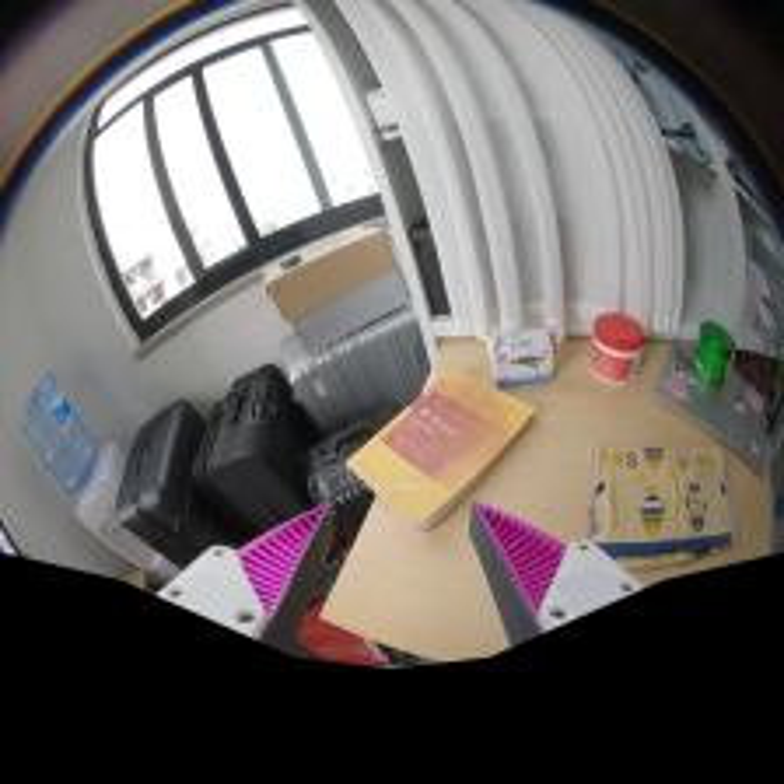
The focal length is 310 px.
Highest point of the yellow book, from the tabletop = 30 millimetres
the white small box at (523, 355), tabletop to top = 81 millimetres
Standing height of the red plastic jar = 89 millimetres
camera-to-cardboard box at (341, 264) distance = 711 millimetres
